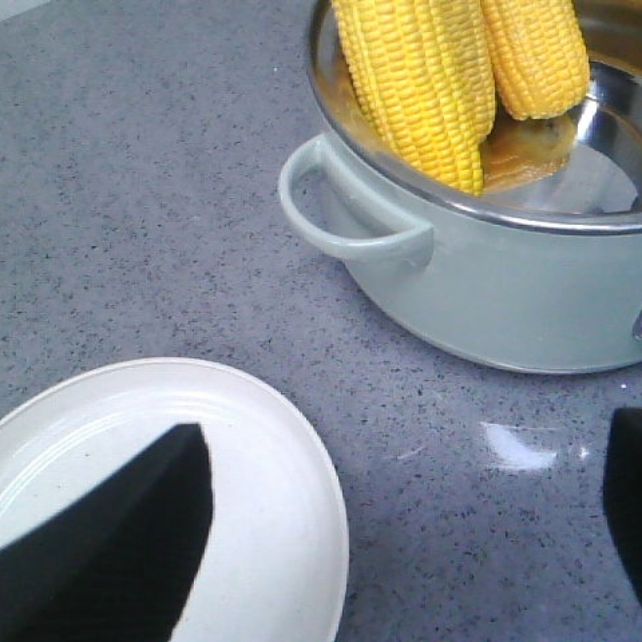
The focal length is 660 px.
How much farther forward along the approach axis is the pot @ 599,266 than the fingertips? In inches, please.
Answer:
The pot @ 599,266: 5.5in.
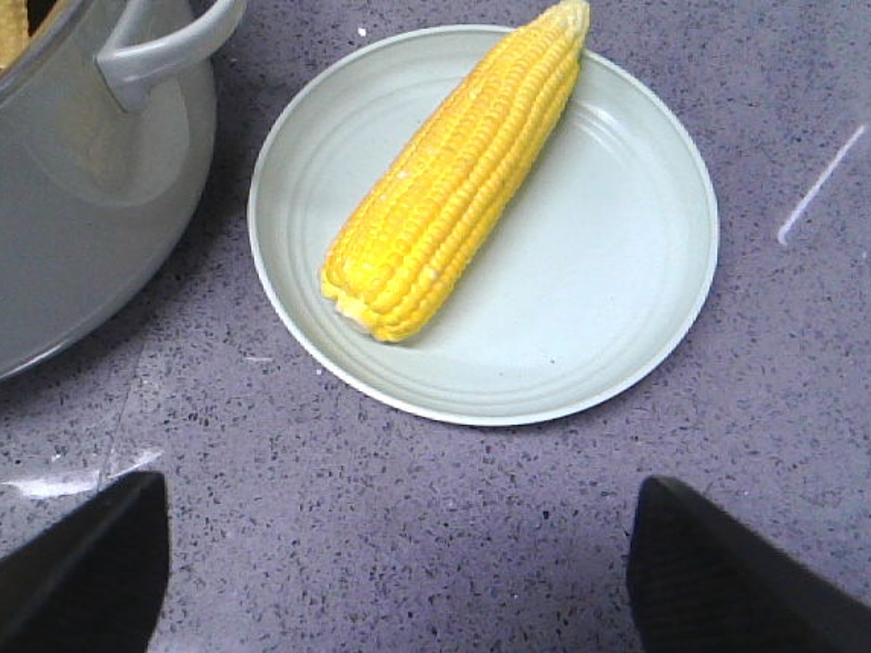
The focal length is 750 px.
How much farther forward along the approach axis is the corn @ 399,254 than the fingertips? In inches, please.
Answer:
The corn @ 399,254: 7.0in.
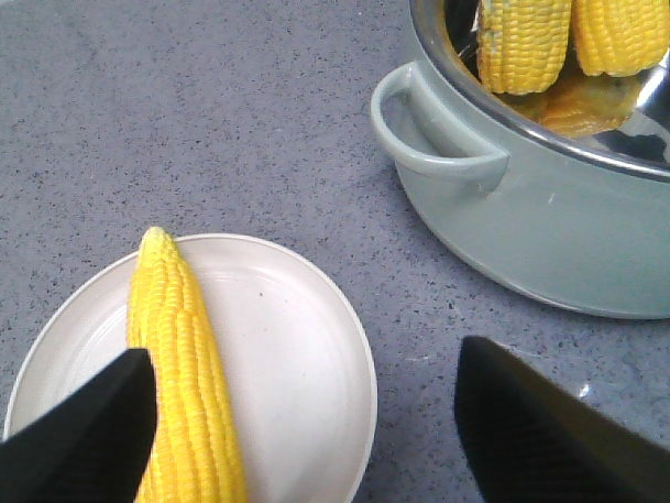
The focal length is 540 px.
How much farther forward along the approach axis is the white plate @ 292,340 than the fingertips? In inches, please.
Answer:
The white plate @ 292,340: 6.7in.
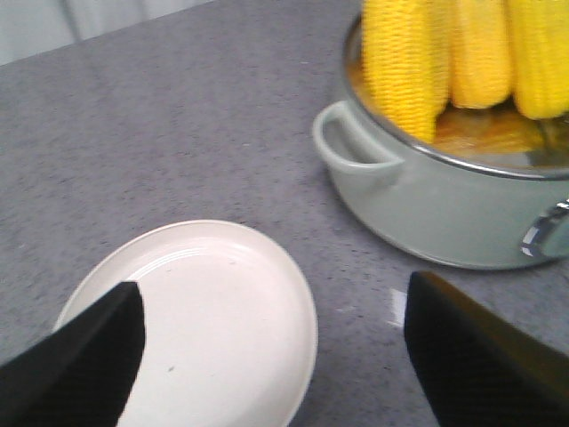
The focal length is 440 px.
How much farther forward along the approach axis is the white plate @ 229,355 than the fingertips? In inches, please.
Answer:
The white plate @ 229,355: 6.3in.
